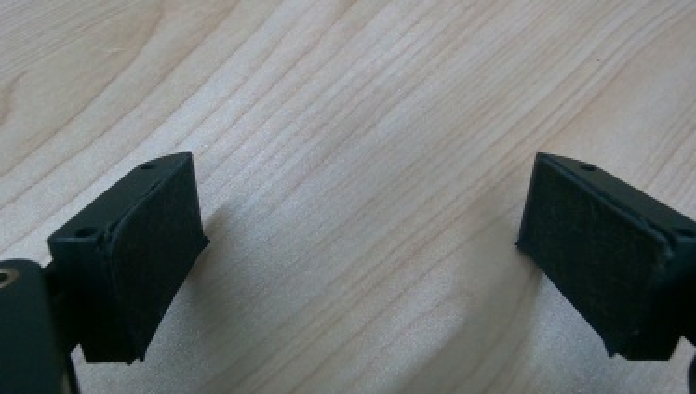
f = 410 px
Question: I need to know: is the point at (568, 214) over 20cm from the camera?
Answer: No

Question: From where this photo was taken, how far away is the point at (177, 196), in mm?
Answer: 80mm

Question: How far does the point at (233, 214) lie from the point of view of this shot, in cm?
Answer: 10.4cm

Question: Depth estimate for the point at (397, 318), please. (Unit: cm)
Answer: 9.7cm

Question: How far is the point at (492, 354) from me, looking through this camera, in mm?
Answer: 94mm

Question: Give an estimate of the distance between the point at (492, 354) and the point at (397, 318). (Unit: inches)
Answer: 0.9in

